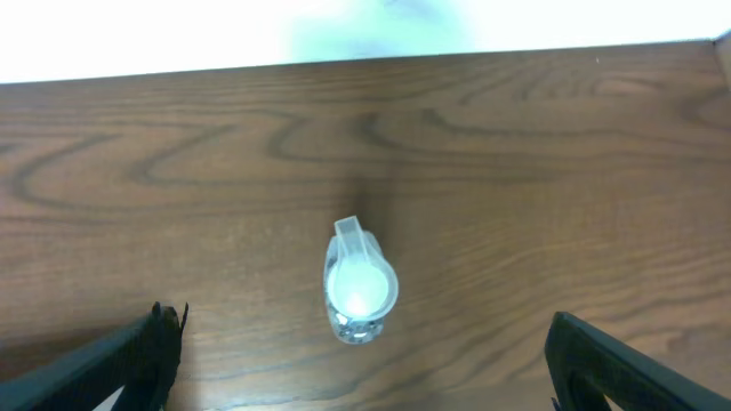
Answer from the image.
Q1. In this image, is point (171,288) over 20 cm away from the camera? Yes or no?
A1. yes

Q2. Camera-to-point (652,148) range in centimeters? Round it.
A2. 42 cm

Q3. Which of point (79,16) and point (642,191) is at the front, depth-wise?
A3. point (79,16)

